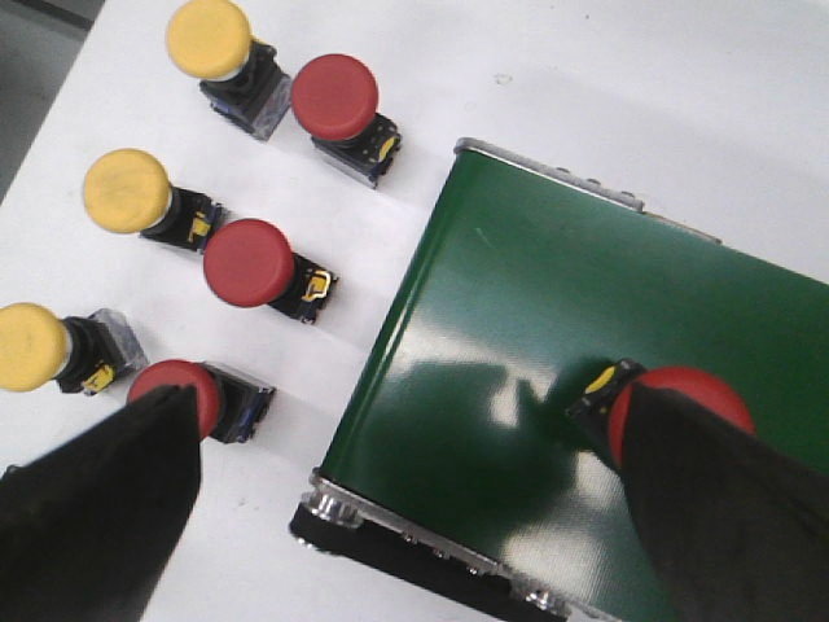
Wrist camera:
Q: Coming at the red button @ (334,93) from the side opposite the yellow button @ (33,336): is that the left or right in the camera image?
A: right
Q: A bar sliding in from the right side of the image would reach which one last, the red button @ (334,93) or the yellow button @ (33,336)?
A: the yellow button
Q: Does a band rising from the image's bottom edge touch the red button @ (334,93) before it touches the yellow button @ (33,336)?
A: no
